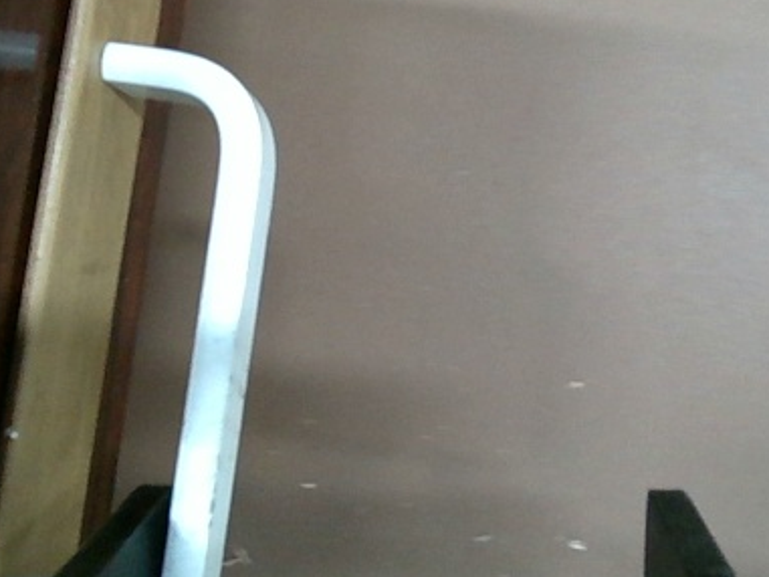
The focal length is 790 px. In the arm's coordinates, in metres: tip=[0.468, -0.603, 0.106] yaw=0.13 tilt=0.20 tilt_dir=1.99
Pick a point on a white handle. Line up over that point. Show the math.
White handle: pixel (216, 348)
Going straight down, the gripper lands at: (455, 440)
Offset right in the image ≈ -0.029 m
Offset up in the image ≈ 0.040 m
Image right, in the arm's axes = (cos(yaw), sin(yaw)) = (cos(0.13), sin(0.13)) = (0.992, 0.130)
Image up, in the arm's axes = (-sin(yaw), cos(yaw)) = (-0.130, 0.992)
Move = offset right · image right + offset up · image up = -0.029 · (0.992, 0.130) + 0.040 · (-0.130, 0.992) = (-0.034, 0.036) m
Target = tip + move = (0.468, -0.603) + (-0.034, 0.036) = (0.434, -0.567) m
Length of the move = √((-0.034)² + 0.036²) = 0.050 m
Lined up to begin with (within 0.02 m)? 0.050 ≥ 0.02, so no
